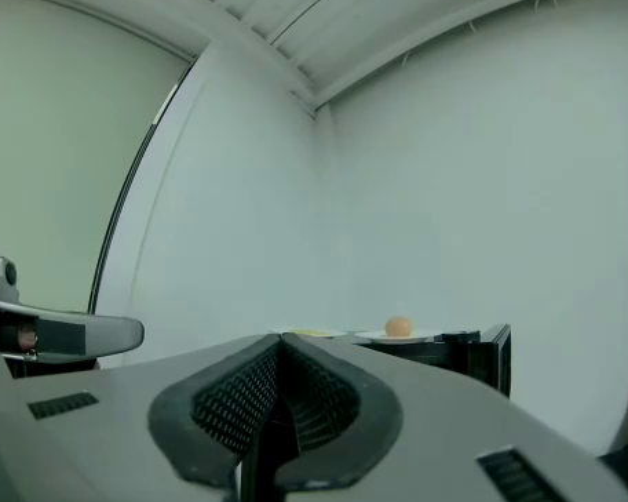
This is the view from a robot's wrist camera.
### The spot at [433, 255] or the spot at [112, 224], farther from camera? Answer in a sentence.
The spot at [433, 255] is deeper.

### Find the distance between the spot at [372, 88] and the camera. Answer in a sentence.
I'd estimate 132 cm.

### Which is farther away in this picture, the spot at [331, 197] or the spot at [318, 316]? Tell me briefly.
Probably the spot at [331, 197].

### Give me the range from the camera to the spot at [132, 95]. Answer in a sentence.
It's roughly 61 cm from the lens.

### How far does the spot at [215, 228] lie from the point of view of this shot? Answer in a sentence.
It's roughly 75 cm from the lens.

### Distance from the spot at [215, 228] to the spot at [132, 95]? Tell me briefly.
~82 cm

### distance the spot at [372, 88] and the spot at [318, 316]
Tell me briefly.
About 165 cm, straight-line.

